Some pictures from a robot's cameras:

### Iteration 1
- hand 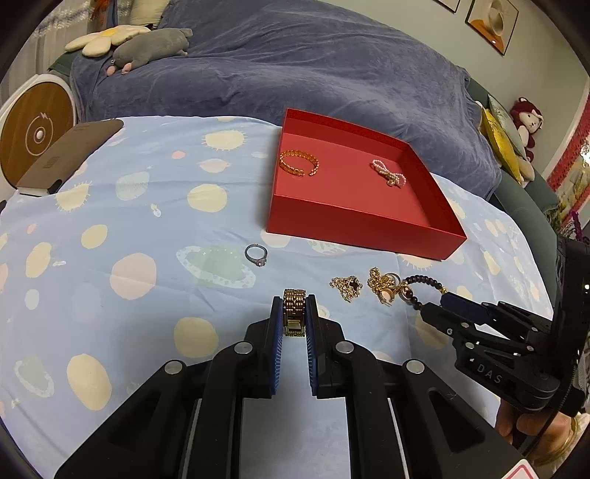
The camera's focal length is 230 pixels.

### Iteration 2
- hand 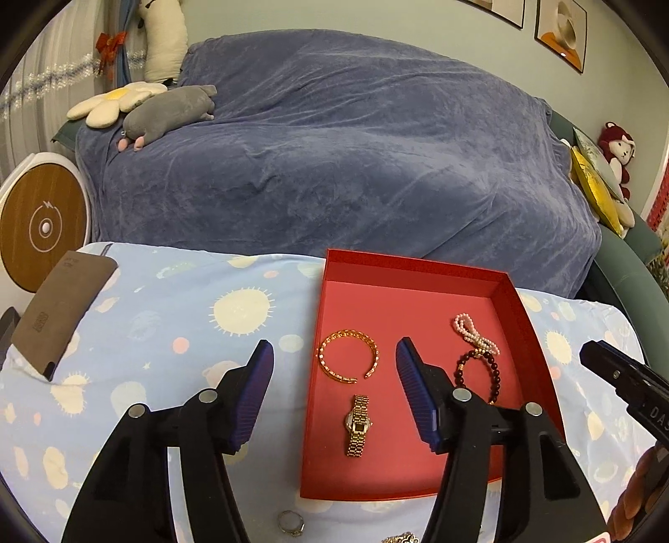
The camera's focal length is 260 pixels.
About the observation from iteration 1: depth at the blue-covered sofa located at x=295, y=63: 82.0 centimeters.
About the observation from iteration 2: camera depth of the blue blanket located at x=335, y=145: 69.1 centimeters.
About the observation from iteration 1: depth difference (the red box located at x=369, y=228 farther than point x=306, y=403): 8.1 centimeters.
